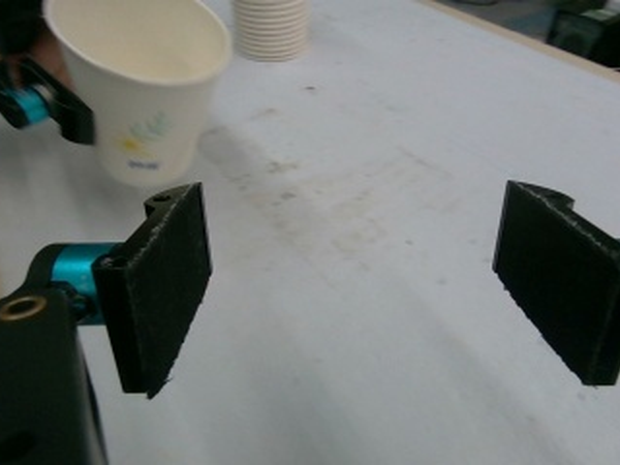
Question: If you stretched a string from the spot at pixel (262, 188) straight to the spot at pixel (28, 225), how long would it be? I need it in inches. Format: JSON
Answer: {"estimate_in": 5.7}

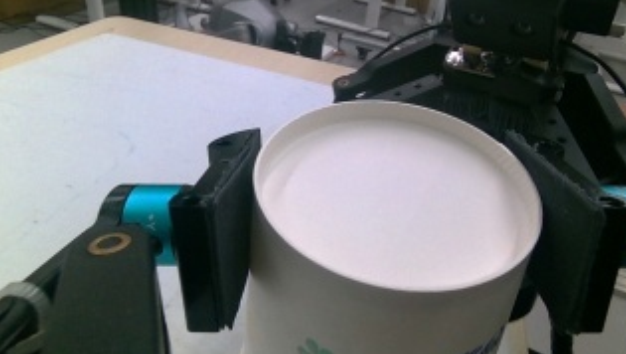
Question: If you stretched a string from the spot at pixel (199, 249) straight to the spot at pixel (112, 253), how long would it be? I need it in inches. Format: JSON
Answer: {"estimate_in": 0.6}

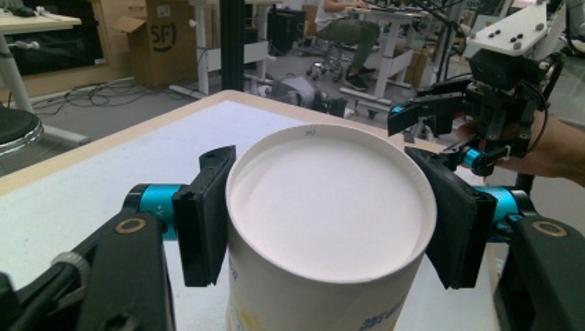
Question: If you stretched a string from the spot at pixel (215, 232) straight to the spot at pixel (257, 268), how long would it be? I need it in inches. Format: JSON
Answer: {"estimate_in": 0.7}

